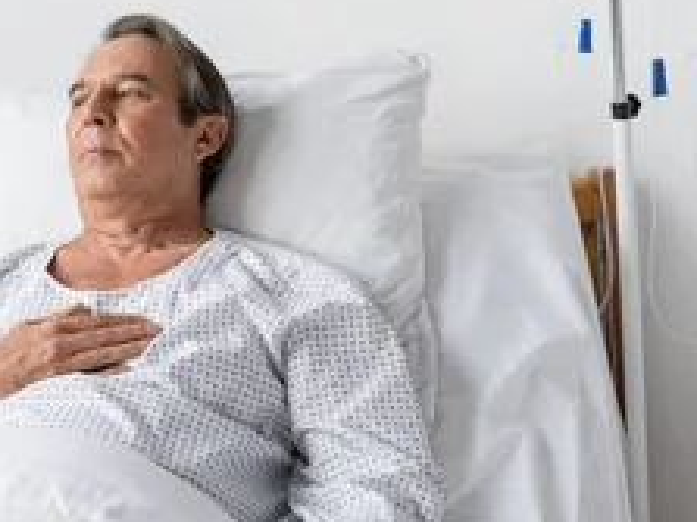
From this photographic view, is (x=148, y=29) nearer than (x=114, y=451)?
No

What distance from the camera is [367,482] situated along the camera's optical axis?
2.18 metres

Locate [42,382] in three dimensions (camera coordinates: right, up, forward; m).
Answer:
(-0.31, -0.12, 2.29)

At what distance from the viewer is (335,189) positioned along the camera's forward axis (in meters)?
2.53

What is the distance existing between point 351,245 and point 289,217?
8 cm

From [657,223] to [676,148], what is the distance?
4.1 inches

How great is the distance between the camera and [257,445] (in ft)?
7.40

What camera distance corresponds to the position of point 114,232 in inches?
98.2

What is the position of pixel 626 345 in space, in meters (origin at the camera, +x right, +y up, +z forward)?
(0.33, -0.10, 2.69)

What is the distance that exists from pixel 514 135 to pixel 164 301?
2.24 ft

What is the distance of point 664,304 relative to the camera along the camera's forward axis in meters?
2.95

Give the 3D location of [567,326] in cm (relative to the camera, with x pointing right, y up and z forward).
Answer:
(24, -7, 250)

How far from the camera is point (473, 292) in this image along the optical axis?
8.39ft

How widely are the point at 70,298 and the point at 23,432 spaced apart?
341 mm

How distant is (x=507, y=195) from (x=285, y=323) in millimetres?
461

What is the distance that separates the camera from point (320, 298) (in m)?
2.39

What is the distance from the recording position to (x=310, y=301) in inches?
93.9

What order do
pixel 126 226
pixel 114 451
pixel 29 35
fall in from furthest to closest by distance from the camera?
pixel 29 35, pixel 126 226, pixel 114 451

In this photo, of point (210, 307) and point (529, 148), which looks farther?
point (529, 148)

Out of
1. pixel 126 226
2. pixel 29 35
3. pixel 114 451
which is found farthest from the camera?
pixel 29 35

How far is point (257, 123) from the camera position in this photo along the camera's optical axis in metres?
2.57

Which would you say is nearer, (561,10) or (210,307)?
(210,307)

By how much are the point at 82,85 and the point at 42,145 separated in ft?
0.63
